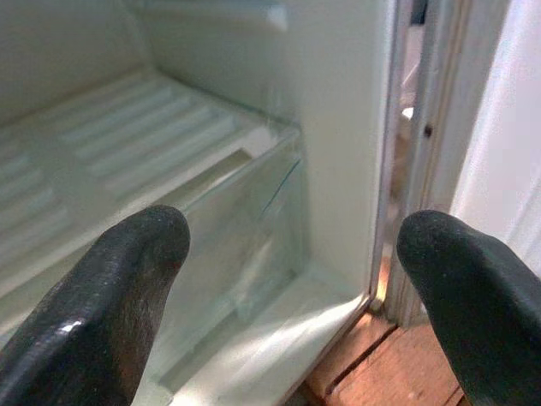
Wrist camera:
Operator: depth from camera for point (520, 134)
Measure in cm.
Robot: ~20.4 centimetres.
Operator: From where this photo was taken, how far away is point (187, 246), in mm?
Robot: ~102 millimetres.
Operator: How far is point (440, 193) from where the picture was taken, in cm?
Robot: ~27.7 centimetres.
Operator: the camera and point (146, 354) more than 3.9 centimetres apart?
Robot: Yes.
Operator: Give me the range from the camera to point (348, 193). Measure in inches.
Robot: ~13.5 inches.
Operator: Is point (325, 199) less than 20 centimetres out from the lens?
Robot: No.
